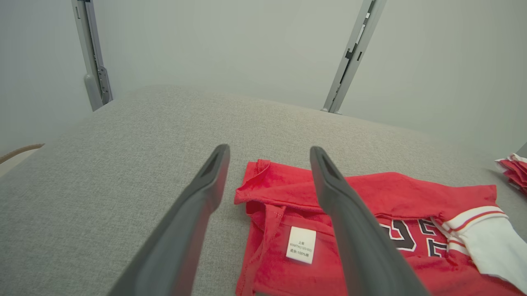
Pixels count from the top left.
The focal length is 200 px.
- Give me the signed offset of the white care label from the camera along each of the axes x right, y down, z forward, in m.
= 0.038, 0.103, 0.196
